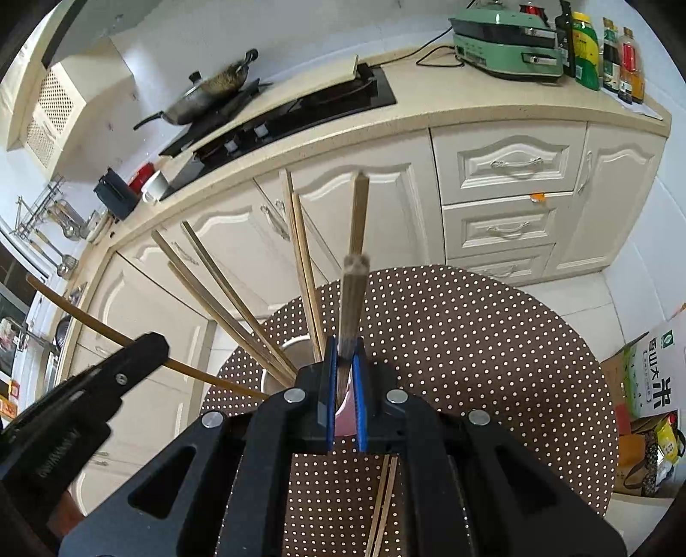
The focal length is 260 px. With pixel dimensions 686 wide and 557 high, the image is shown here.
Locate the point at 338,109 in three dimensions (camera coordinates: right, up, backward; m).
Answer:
(-0.008, 0.384, -0.507)

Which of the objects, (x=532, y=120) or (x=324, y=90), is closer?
(x=532, y=120)

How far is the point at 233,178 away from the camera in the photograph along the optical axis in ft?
1.764

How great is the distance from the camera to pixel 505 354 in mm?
233

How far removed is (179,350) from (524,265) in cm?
149.9

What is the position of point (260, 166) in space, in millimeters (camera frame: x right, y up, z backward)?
(-174, 242, -513)

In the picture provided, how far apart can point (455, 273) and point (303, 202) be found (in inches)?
16.64

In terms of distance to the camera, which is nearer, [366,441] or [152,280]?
[366,441]

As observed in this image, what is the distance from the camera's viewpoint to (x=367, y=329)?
0.310 metres

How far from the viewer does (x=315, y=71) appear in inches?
23.14

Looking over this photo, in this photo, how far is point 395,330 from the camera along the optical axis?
0.297 meters

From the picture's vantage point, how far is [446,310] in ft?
0.944

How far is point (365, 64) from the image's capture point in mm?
538

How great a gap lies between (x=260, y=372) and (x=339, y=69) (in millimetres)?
680

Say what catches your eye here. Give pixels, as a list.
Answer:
- brown squared chopstick (353, 300)

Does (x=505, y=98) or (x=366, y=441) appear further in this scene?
(x=505, y=98)

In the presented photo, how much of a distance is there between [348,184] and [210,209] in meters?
0.374

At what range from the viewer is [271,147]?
51.8 cm
